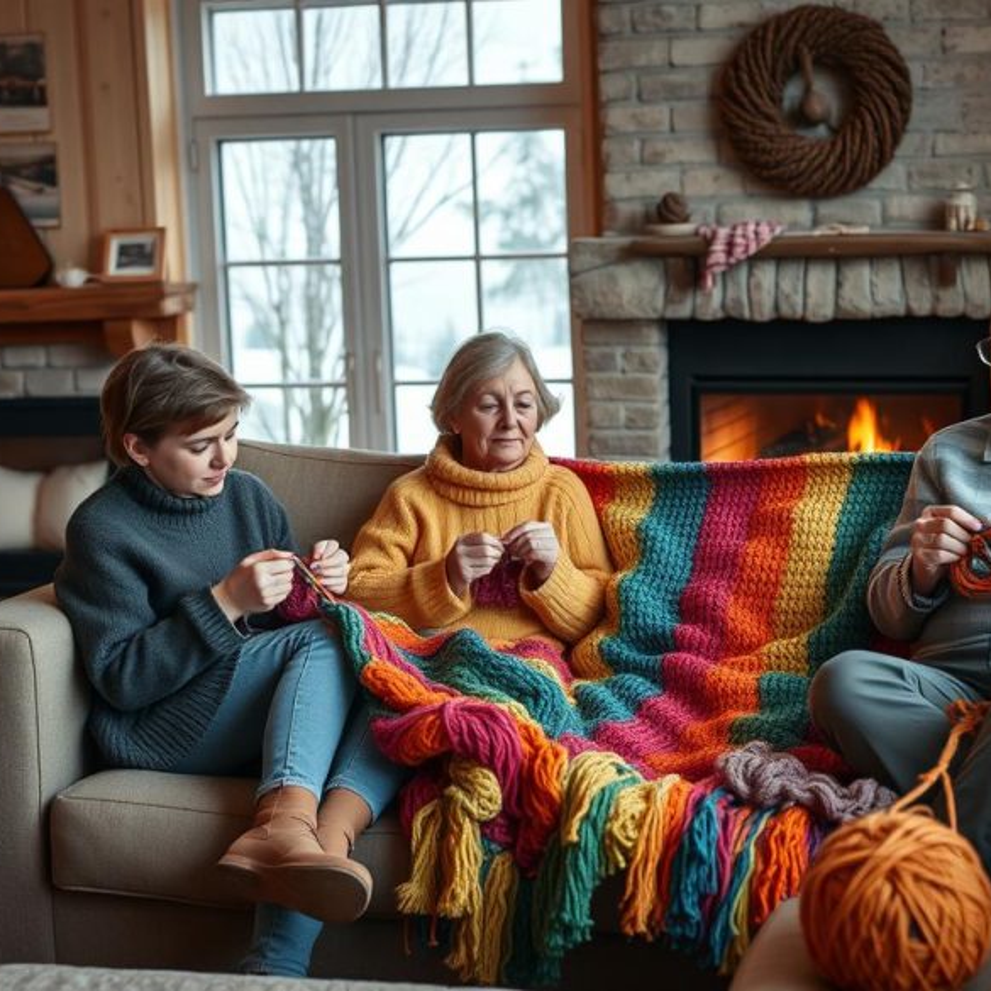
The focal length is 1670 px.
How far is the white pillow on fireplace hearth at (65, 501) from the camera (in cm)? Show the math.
Edges: (93, 461), (38, 548)
Physical size ≈ 29.7 cm
Size in the image = √((93 − 38)² + (548 − 461)²) = 103 px
Distance from the camera = focal length × physical size ÷ size in the image = 1670 × 29.7 ÷ 103 = 481.5 cm
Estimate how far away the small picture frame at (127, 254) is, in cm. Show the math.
Edges: (99, 254), (164, 254)
Physical size ≈ 18.6 cm
Size in the image = 164 − 99 = 65 px
Distance from the camera = focal length × physical size ÷ size in the image = 1670 × 18.6 ÷ 65 = 477.9 cm
